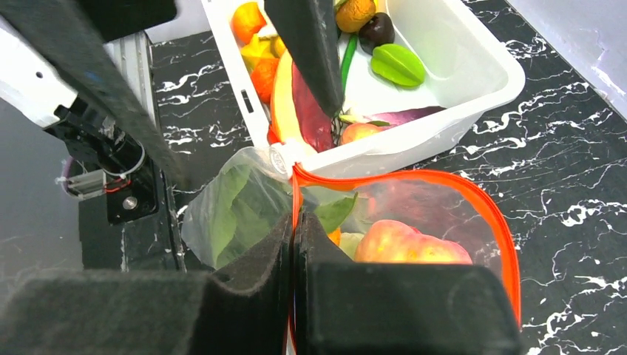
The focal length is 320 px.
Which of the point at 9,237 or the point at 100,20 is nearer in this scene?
the point at 100,20

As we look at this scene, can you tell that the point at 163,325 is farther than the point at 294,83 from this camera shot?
No

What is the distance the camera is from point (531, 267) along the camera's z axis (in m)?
0.405

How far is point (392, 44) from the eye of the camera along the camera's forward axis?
20.90 inches

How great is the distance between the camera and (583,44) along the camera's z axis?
553 mm

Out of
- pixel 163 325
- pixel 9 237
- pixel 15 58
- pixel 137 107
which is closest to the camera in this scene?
pixel 163 325

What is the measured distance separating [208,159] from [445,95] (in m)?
0.376

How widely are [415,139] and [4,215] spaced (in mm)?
585

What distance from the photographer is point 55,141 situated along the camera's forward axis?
20.61 inches

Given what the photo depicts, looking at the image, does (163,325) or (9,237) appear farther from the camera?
(9,237)

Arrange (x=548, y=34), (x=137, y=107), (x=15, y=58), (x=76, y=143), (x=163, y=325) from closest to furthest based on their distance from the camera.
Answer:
(x=163, y=325)
(x=137, y=107)
(x=15, y=58)
(x=76, y=143)
(x=548, y=34)

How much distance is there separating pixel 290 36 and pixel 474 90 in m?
0.360

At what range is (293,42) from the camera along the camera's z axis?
5.92 inches

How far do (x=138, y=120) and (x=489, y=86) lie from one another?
0.411 meters

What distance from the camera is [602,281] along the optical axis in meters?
0.395

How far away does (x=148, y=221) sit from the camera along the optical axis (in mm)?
453

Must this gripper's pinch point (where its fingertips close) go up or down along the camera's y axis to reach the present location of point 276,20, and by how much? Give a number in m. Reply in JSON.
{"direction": "up", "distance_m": 0.095}

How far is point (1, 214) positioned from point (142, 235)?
8.82 inches

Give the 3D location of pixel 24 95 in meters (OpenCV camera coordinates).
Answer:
(-0.298, -0.088, 0.327)

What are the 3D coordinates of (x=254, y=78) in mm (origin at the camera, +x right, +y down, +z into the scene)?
(-89, -153, 479)

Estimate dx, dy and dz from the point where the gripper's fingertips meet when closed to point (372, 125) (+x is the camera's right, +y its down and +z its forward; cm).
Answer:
(8.6, -9.1, 27.7)

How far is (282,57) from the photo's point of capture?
454 mm

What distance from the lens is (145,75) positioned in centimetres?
58.4

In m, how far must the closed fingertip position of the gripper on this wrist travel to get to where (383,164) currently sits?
0.280

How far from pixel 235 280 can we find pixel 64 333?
0.147 ft

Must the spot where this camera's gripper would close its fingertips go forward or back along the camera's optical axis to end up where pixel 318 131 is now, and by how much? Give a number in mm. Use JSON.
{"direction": "forward", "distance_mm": 263}

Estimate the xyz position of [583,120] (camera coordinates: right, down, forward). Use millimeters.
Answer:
(429, -95, 504)
